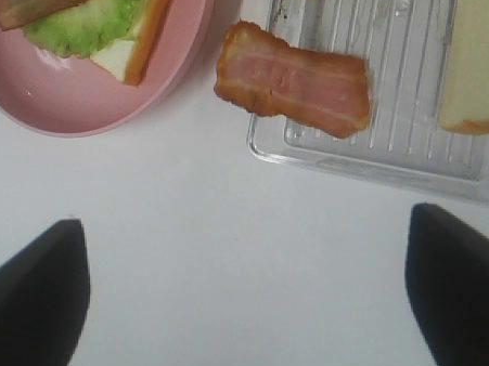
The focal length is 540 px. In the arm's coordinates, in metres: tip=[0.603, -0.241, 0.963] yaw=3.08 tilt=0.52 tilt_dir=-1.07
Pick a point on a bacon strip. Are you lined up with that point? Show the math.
Bacon strip: pixel (293, 80)
Spot straight below the gripper: (333, 186)
Gap right in the picture ≈ -0.019 m
Gap up in the picture ≈ 0.060 m
Picture right, in the arm's axes = (cos(yaw), sin(yaw)) = (cos(3.08), sin(3.08)) = (-0.998, 0.062)
Picture up, in the arm's axes = (-sin(yaw), cos(yaw)) = (-0.062, -0.998)
Move = gap right · picture right + gap up · picture up = -0.019 · (-0.998, 0.062) + 0.060 · (-0.062, -0.998) = (0.015, -0.061) m
Target = tip + move = (0.603, -0.241) + (0.015, -0.061) = (0.618, -0.302) m
Distance to move = √(0.015² + (-0.061)²) = 0.063 m
Lined up (within 0.02 m)? 0.063 ≥ 0.02, so no
